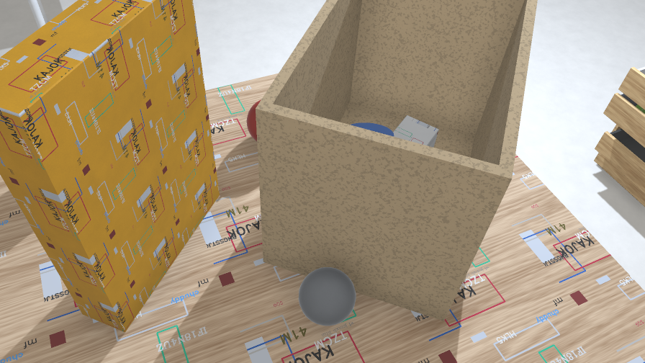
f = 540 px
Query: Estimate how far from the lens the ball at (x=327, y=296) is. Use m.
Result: 0.51
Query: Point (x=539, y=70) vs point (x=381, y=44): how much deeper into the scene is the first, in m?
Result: 1.65
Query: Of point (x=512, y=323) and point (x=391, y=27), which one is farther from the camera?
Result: point (x=391, y=27)
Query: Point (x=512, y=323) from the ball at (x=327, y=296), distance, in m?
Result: 0.20
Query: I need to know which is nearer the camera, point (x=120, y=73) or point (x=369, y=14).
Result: point (x=120, y=73)
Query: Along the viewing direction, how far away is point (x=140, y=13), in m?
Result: 0.39
